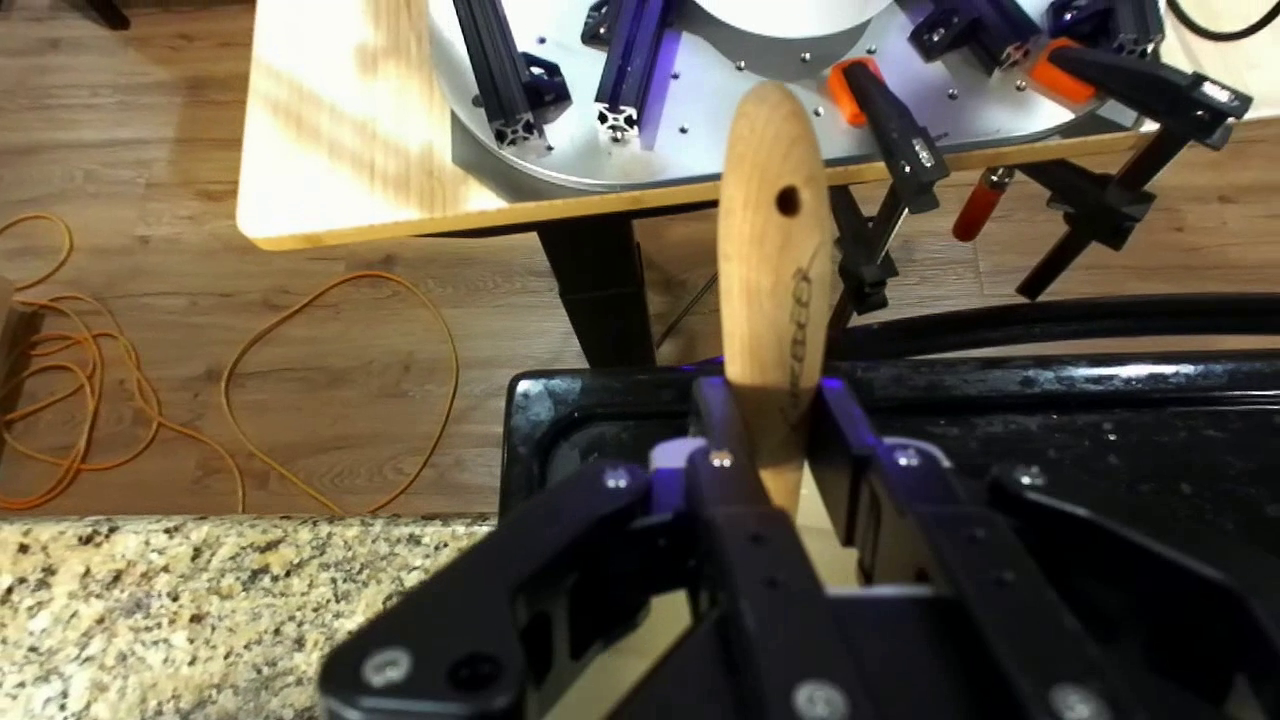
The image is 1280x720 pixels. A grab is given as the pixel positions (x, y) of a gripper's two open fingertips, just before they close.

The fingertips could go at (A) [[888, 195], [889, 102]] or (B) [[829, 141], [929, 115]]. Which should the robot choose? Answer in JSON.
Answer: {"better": "B", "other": "too_narrow"}

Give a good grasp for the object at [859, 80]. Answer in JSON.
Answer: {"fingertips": [[842, 167], [935, 128]]}

